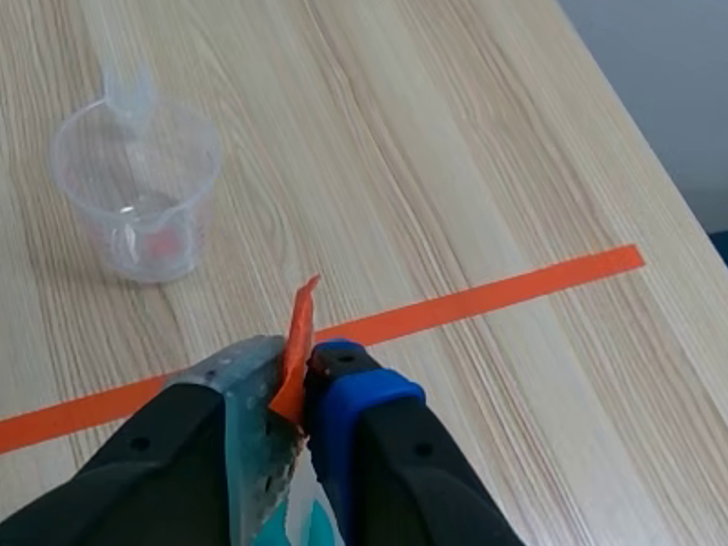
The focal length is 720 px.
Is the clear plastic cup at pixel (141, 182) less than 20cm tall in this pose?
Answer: yes
